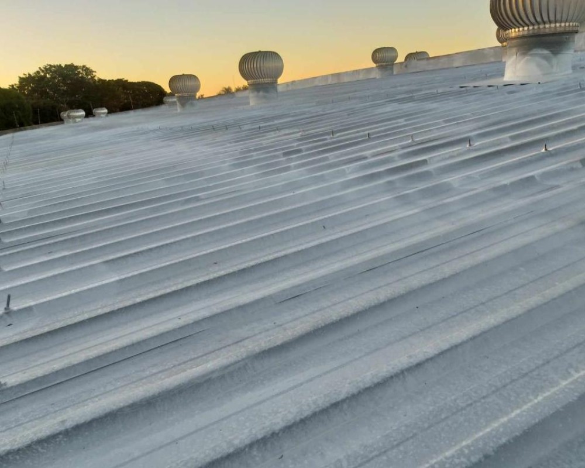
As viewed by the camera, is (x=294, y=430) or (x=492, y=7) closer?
(x=294, y=430)

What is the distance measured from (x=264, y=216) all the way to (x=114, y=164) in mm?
4121

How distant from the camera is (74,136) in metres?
13.7

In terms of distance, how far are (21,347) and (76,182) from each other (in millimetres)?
4157

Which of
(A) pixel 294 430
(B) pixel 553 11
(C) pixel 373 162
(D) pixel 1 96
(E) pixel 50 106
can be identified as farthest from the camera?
(E) pixel 50 106

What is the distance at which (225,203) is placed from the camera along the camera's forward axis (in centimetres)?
408

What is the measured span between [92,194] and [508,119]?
185 inches

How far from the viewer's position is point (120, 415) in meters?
1.76

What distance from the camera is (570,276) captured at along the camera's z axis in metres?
2.27

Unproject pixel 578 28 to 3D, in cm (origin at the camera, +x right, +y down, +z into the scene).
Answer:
(537, -385, 920)

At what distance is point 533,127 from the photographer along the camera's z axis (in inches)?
197

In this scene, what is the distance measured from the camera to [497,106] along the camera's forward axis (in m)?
6.60

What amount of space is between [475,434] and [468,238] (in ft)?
4.82

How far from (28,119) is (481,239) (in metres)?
69.5

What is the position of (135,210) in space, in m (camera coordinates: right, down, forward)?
(-1.38, -0.21, 4.30)

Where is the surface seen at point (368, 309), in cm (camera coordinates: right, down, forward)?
(34, 34, 222)

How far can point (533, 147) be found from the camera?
4363mm

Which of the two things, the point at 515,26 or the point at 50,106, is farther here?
the point at 50,106

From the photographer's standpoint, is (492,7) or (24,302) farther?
(492,7)

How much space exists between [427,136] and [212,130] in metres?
5.03

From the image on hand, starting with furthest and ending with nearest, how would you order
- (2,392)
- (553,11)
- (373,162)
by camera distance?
(553,11)
(373,162)
(2,392)

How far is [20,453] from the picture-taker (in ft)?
5.35

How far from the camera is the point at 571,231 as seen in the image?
272cm
